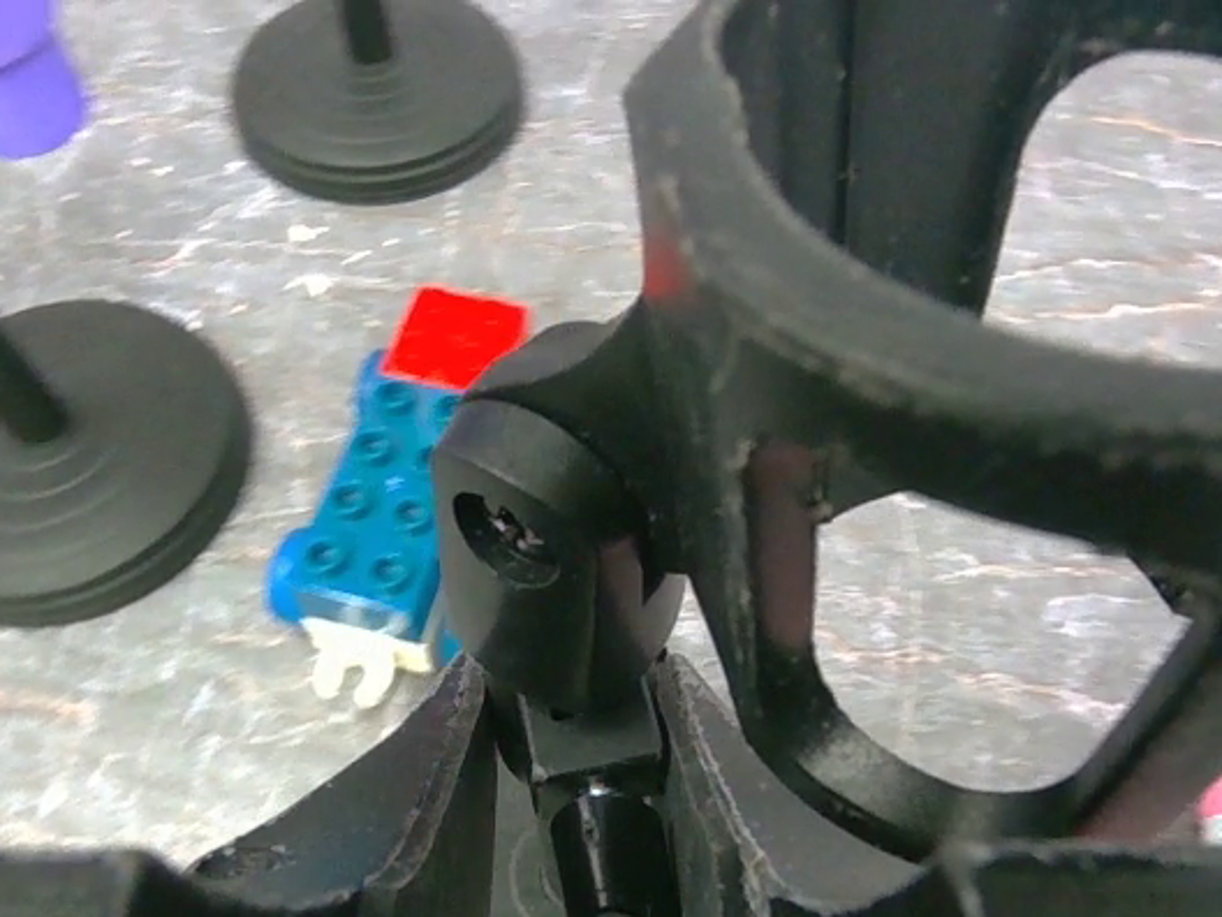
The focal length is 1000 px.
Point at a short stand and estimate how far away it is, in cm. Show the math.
Position in the image: (378, 91)
Endpoints: (234, 101), (521, 101)
Apparent span = 521 - 234 = 287 px
True span ≈ 10.4 cm
Depth = focal length × true span / apparent span = 1000 × 10.4 / 287 = 36.2 cm
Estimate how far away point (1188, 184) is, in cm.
36.2
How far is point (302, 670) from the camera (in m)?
0.272
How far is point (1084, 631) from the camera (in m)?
0.278
